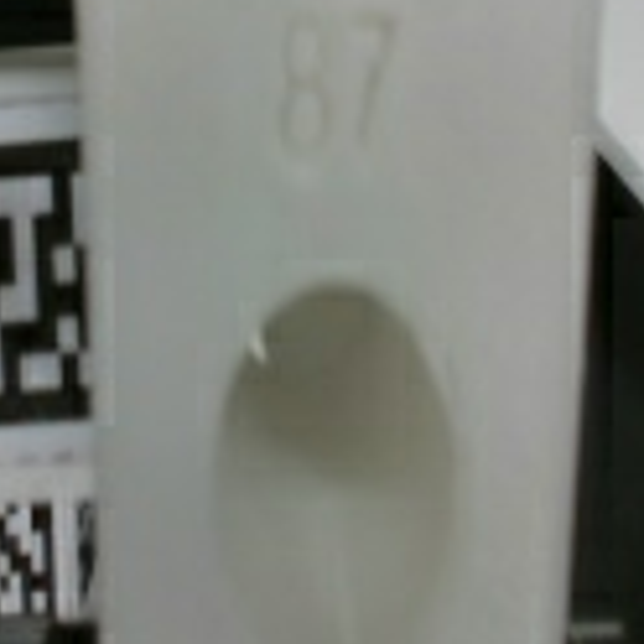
Distance of the spot at pixel <594, 573> from the lens? -> The estimated depth of the spot at pixel <594, 573> from the camera is 21.0 centimeters.
Is the spot at pixel <594, 594> less than 10 centimeters out from the lens? -> Nope.
How far is the spot at pixel <584, 610> from me, looking through this camera? -> The spot at pixel <584, 610> lies at roughly 21.2 centimeters from the camera.
The spot at pixel <44, 80> vs the spot at pixel <2, 615>: is the first one farther from the camera? -> Nope.
Please determine how far apart the spot at pixel <70, 288> and the spot at pixel <584, 610> are. -> In the real scene, the spot at pixel <70, 288> and the spot at pixel <584, 610> are separated by 15.2 centimeters, point to point.
I want to know how far the spot at pixel <54, 314> is from the camera. -> In camera coordinates, the spot at pixel <54, 314> has a depth of 10.1 centimeters.
Depth of the spot at pixel <70, 288> from the viewer? -> The camera sees the spot at pixel <70, 288> at a depth of 10.1 centimeters.
Not the pixel distance, the real one: how far is the spot at pixel <594, 594> from the spot at pixel <54, 314>? -> The direct distance between the spot at pixel <594, 594> and the spot at pixel <54, 314> works out to 15.3 centimeters.
